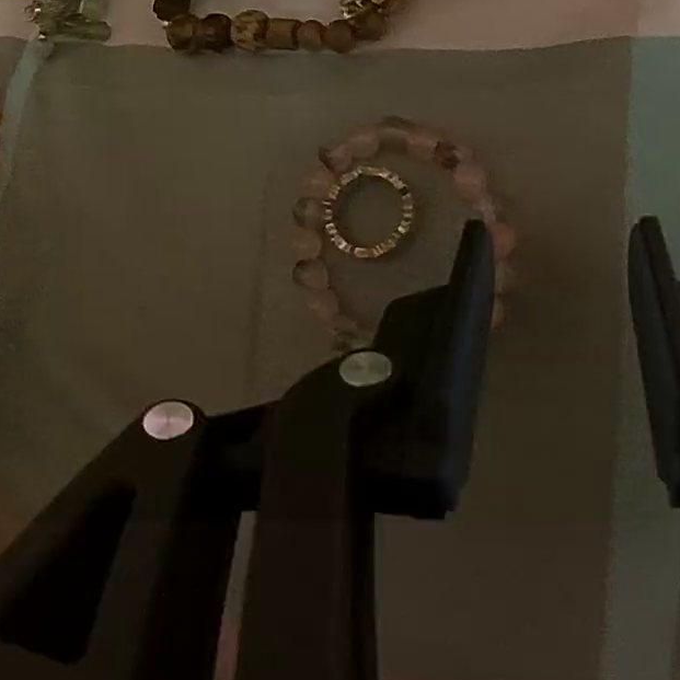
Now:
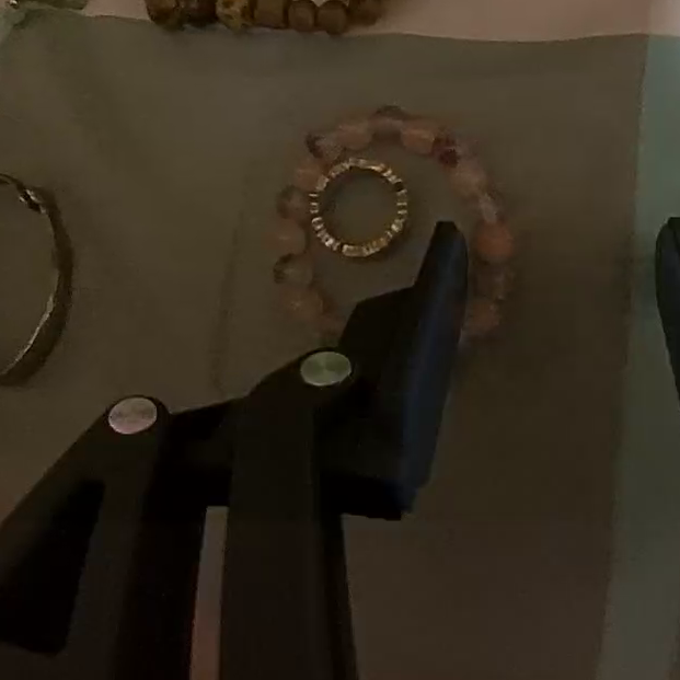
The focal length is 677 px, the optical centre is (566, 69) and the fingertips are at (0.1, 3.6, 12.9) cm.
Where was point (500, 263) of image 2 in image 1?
[500, 261]
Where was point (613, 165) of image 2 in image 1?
[606, 164]
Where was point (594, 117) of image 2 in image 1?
[586, 118]
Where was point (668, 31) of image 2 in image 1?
[654, 32]
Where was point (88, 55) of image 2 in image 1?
[113, 84]
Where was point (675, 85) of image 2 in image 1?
[661, 84]
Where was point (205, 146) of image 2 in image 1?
[226, 162]
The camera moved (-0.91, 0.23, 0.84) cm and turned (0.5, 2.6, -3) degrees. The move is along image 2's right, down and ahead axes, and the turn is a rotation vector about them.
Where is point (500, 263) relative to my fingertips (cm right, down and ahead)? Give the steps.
Match in image 1: (500, 261)
Lens distortion: small
With the camera's turn undone = (500, 261) rotated by (-0.5, -2.6, 3) degrees = (458, 264)
Disparity in x = 458 - 500 = -42 px
Pixels from centre = 458 - 566 = -108 px
Depth = (focal length × move right - pixels from centre × move ahead) / disparity = (677 × (-0.91) - (-108) × 0.84) / (-42) = (-616.07 - (-90.72)) / (-42) = -525.35 / (-42) = 12.5 cm
Right of the camera = (x - centre x) × depth / focal length = (500 - 566) × 12.5 / 677 = -1.2 cm
Down from the camera = (y - centre y) × depth / focal length = (263 - 69) × 12.5 / 677 = 3.6 cm
Offset = (right, down, depth) - fingertips = (-1.2, 3.6, 12.5) - (0.1, 3.6, 12.9) = (-1.3, 0.0, -0.4) cm
Between the fingers? yes
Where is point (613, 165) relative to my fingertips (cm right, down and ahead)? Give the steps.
Match in image 1: (606, 164)
Lens distortion: small
With the camera's turn undone = (606, 164) rotated by (-0.5, -2.6, 3) degrees = (570, 171)
Disparity in x = 570 - 613 = -43 px
Pixels from centre = 570 - 566 = 4 px
Depth = (focal length × move right - pixels from centre × move ahead) / disparity = (677 × (-0.91) - 4 × 0.84) / (-43) = (-616.07 - 3.36) / (-43) = -619.43 / (-43) = 14.4 cm
Right of the camera = (x - centre x) × depth / focal length = (613 - 566) × 14.4 / 677 = 1.0 cm
Down from the camera = (y - centre y) × depth / focal length = (165 - 69) × 14.4 / 677 = 2.0 cm
Offset = (right, down, depth) - fingertips = (1.0, 2.0, 14.4) - (0.1, 3.6, 12.9) = (0.9, -1.6, 1.5) cm
Between the fingers? no
